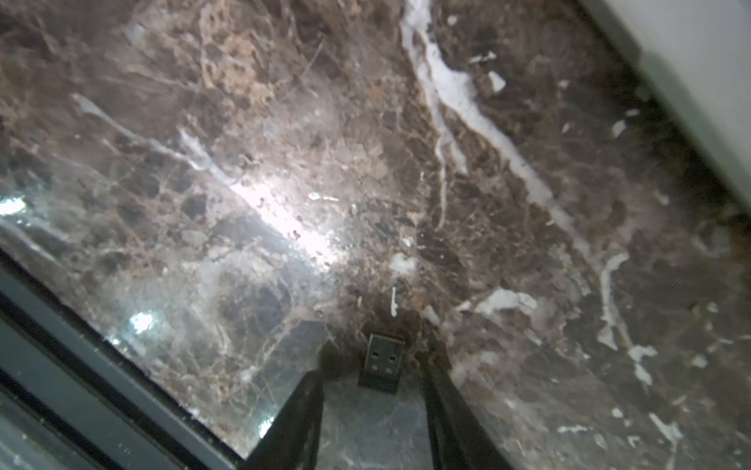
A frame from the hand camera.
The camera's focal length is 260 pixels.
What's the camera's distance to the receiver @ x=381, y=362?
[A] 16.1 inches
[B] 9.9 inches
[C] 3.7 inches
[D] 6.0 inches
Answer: [C] 3.7 inches
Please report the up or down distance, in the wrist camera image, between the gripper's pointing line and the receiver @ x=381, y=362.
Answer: up 0.3 inches
